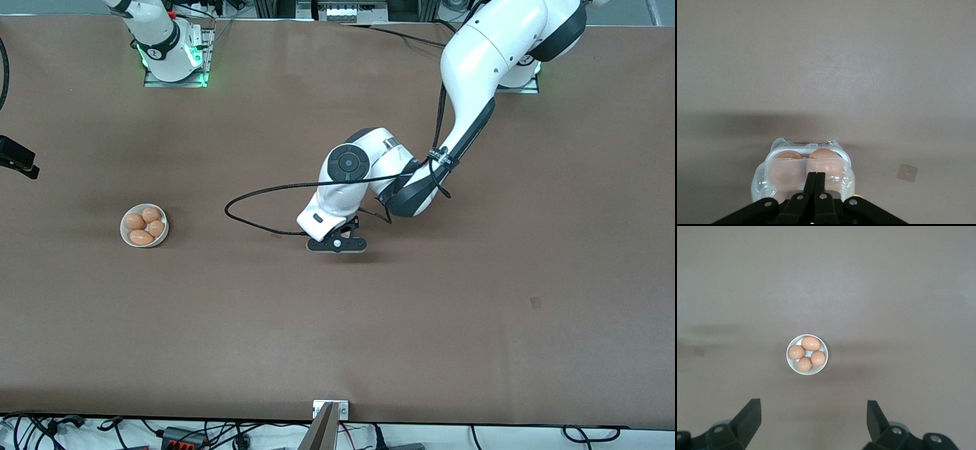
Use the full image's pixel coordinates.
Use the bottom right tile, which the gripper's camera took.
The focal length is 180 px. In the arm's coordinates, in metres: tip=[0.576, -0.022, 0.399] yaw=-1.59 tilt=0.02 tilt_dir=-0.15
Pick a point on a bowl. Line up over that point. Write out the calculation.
Bowl: pixel (807, 355)
Spot straight below the gripper: (822, 346)
Error right in the picture ≈ -0.045 m
Error up in the picture ≈ -0.026 m
Picture right, in the arm's axes = (cos(yaw), sin(yaw)) = (cos(-1.59), sin(-1.59)) = (-0.019, -1.000)
Picture up, in the arm's axes = (-sin(yaw), cos(yaw)) = (1.000, -0.019)
Move = error right × picture right + error up × picture up = -0.045 × (-0.019, -1.000) + (-0.026) × (1.000, -0.019) = (-0.025, 0.045) m
Target = tip + move = (0.576, -0.022) + (-0.025, 0.045) = (0.551, 0.023) m
Length of the move = √((-0.025)² + 0.045²) = 0.051 m
Already lined up (within 0.02 m)? 0.051 ≥ 0.02, so no
